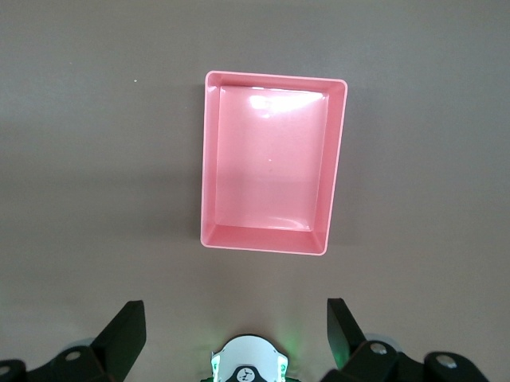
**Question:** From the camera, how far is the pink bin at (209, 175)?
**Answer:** 60.7 cm

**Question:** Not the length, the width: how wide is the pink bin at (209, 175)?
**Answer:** 25.2 cm

